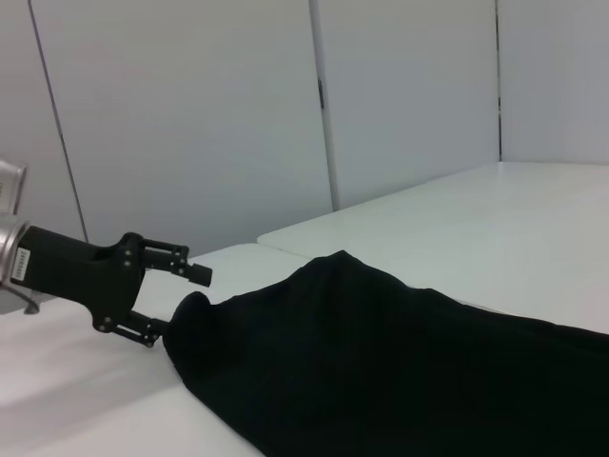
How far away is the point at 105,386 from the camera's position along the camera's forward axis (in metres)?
0.472

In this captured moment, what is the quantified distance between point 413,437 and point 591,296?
0.250 meters

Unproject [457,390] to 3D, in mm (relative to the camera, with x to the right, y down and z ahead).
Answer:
(100, 110, 396)

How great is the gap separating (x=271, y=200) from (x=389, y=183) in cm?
22.5

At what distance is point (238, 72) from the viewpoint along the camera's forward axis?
85.0 centimetres

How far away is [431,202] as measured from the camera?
908mm

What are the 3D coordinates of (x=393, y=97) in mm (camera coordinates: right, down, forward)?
(141, -225, 979)

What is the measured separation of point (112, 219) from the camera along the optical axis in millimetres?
828

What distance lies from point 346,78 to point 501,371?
24.86 inches

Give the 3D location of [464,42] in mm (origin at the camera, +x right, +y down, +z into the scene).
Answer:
(273, -332, 1025)

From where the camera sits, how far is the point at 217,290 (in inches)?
25.61

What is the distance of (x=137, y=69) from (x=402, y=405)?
0.608 meters

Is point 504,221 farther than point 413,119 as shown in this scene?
No

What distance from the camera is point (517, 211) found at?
790 mm

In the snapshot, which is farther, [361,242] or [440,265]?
[361,242]

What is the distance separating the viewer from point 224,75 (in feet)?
2.765

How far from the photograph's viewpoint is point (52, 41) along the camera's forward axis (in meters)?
0.750

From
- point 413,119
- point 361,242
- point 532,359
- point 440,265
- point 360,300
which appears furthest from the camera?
point 413,119

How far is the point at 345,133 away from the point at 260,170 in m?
0.161

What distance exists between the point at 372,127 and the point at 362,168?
72 mm

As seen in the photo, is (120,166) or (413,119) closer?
(120,166)

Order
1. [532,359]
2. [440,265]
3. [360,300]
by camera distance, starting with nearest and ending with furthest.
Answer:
[532,359], [360,300], [440,265]

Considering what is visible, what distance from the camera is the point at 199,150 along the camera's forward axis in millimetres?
853
